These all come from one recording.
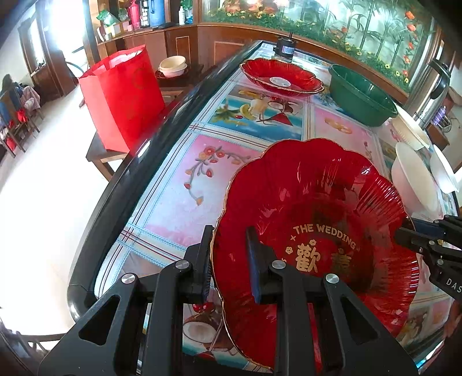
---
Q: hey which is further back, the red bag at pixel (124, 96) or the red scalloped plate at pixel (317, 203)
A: red bag
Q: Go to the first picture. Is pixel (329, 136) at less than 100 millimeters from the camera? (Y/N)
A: N.
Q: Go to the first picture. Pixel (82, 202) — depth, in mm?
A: 907
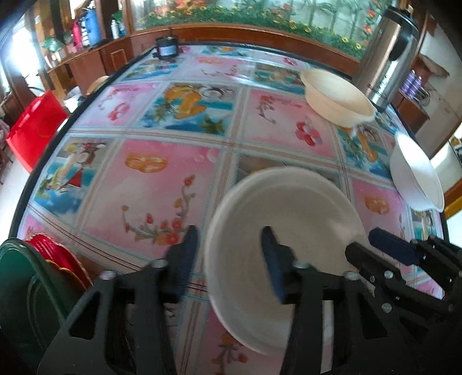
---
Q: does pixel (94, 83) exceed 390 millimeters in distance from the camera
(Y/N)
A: Y.
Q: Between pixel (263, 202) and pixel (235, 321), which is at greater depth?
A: pixel (263, 202)
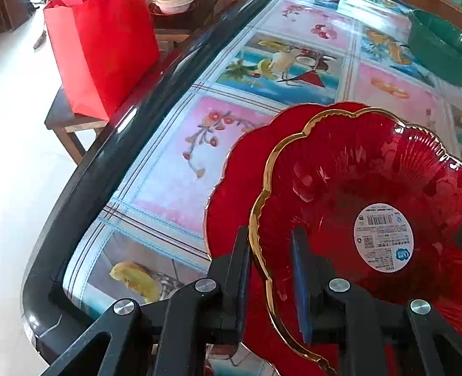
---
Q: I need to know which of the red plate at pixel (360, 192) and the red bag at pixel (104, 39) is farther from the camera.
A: red bag
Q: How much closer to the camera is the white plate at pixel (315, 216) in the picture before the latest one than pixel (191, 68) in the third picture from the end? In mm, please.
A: 735
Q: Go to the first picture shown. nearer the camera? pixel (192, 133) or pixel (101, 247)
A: pixel (101, 247)
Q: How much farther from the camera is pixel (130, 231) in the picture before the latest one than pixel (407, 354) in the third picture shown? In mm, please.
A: 89
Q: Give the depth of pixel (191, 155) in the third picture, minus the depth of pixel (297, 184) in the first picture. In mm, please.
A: 56
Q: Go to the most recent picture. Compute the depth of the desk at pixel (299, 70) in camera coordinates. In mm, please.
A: 273
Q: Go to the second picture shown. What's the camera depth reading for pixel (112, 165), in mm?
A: 176
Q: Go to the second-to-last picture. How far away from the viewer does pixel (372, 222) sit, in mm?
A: 159
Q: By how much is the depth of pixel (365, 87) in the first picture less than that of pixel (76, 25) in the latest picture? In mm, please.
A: 83
